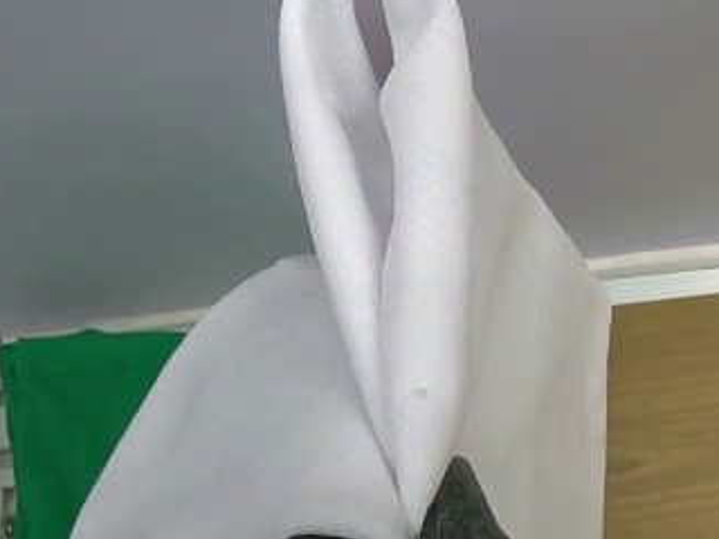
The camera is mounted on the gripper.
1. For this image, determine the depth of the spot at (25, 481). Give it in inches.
14.6 in
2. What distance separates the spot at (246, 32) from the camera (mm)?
247 mm
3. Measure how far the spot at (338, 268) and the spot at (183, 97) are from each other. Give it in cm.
15.4 cm
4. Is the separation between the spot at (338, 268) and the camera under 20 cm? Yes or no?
Yes
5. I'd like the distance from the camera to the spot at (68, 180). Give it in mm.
309 mm
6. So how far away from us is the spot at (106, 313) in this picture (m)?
0.411 m
